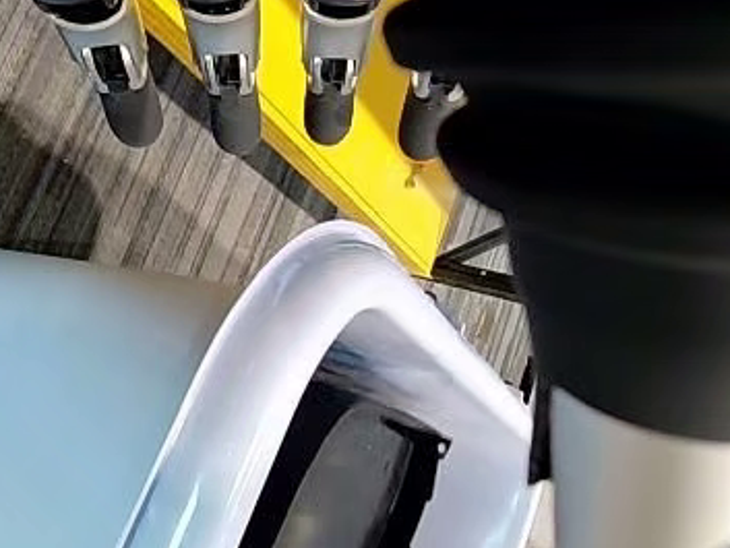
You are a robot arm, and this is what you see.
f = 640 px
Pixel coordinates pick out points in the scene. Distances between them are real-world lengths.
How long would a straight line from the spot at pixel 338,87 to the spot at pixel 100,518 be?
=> Approx. 13.7 cm
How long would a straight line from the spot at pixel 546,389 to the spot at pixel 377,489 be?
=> Approx. 33.7 cm
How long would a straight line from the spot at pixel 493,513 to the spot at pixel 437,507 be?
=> Approx. 3.9 cm
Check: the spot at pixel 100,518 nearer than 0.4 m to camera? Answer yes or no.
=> Yes
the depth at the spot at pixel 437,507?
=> Approx. 49.8 cm
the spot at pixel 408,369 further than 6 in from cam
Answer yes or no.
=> Yes
